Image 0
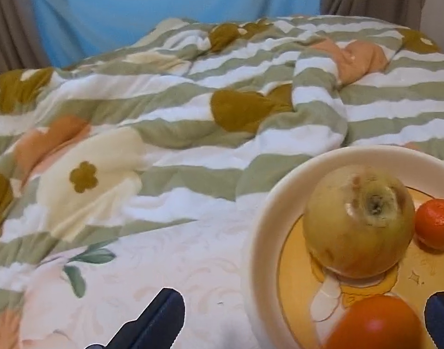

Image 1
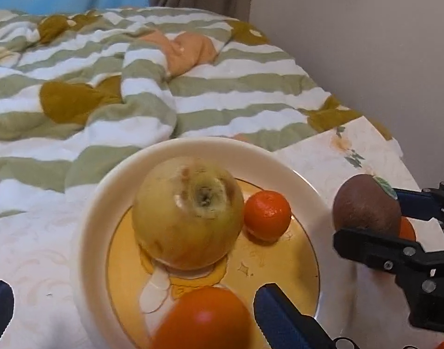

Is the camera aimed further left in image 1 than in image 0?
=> no
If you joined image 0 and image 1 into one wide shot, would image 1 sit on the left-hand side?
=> no
